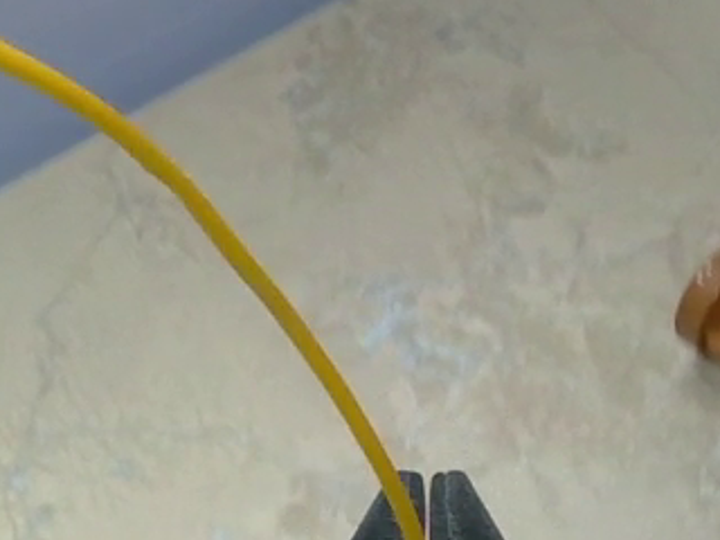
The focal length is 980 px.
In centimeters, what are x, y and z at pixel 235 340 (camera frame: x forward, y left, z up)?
(40.5, 5.0, -3.0)

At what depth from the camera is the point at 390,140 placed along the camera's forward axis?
456 millimetres

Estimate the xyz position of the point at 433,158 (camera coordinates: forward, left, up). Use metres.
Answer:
(0.439, -0.033, 0.048)

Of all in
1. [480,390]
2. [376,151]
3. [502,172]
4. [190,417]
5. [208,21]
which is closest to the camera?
[480,390]

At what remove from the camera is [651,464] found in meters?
0.306

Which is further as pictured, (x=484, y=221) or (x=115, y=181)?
(x=115, y=181)

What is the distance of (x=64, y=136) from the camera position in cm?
58.7

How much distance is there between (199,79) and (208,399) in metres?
0.217

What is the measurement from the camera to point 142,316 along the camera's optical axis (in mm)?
433

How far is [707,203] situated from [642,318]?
0.059m

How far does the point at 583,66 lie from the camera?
0.448 meters

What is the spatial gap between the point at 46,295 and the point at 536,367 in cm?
24.0

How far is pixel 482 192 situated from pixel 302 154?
0.099 meters

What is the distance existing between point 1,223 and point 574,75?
0.293 m

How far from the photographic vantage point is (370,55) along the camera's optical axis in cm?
50.6

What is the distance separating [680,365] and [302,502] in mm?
140

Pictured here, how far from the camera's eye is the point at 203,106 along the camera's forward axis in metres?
0.524

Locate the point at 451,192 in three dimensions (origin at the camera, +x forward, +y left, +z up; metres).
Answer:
(0.421, -0.039, 0.032)

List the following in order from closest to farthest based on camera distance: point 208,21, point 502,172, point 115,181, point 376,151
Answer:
point 502,172 → point 376,151 → point 115,181 → point 208,21

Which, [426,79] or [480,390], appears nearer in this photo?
[480,390]

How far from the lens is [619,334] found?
0.344 m

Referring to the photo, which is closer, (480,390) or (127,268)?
(480,390)

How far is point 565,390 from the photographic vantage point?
33.6 centimetres
